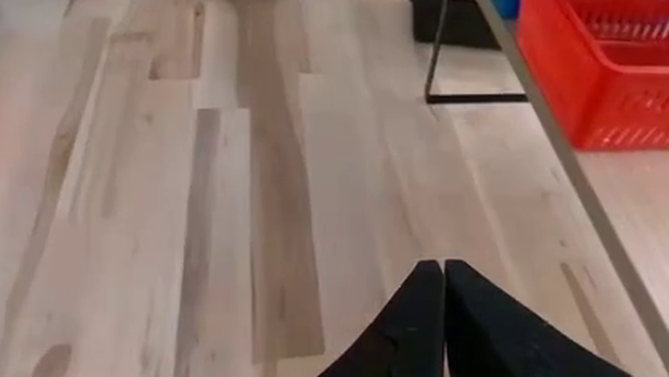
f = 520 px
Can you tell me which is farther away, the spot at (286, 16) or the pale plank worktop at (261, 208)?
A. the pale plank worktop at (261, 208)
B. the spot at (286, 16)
B

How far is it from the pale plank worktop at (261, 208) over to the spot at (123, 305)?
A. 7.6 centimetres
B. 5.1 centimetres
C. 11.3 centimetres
C

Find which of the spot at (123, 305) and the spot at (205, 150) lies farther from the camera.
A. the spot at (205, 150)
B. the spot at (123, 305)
A

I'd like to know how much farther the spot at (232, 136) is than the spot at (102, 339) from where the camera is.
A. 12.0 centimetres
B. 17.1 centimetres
A

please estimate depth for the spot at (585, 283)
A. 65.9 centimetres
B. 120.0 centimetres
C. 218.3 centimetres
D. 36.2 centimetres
D

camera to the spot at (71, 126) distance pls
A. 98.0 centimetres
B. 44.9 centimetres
B

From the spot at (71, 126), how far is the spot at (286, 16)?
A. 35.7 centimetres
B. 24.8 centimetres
B

